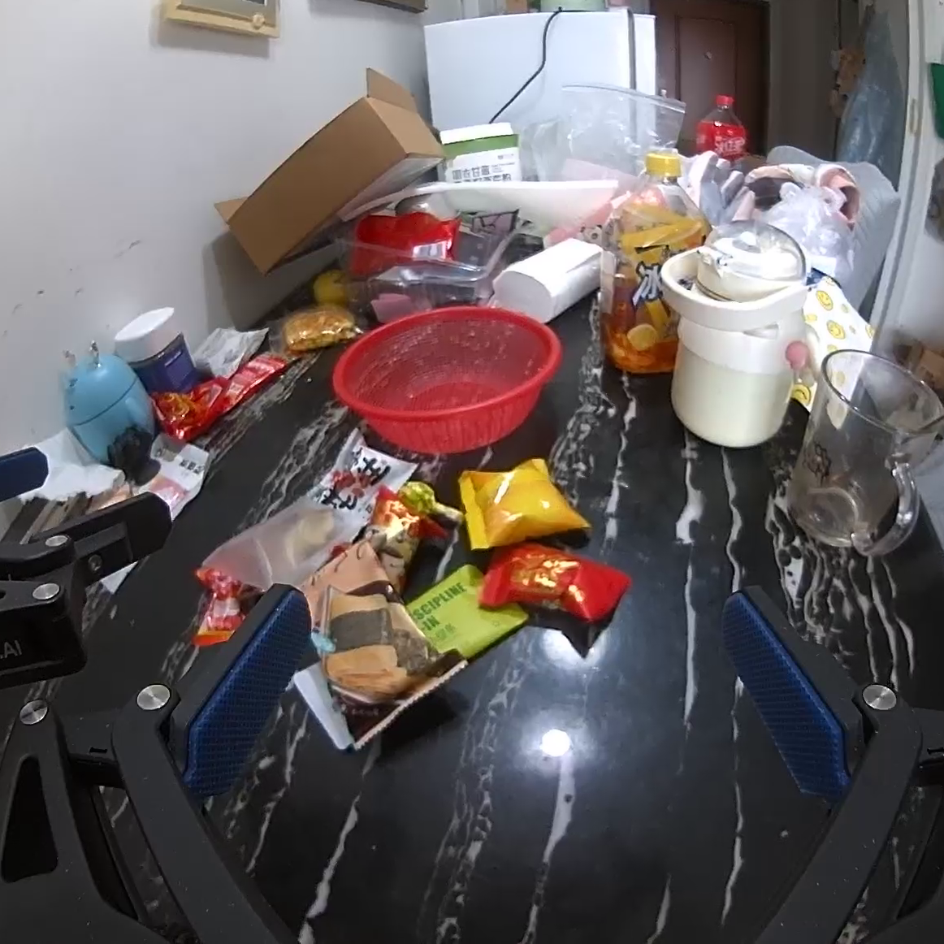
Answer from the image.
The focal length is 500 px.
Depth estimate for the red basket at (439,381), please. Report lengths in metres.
approximately 0.462 m
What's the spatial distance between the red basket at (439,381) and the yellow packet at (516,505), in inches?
approximately 8.1 in
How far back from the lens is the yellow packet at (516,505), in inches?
approximately 11.6 in
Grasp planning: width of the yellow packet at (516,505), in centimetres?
approximately 6.1 cm
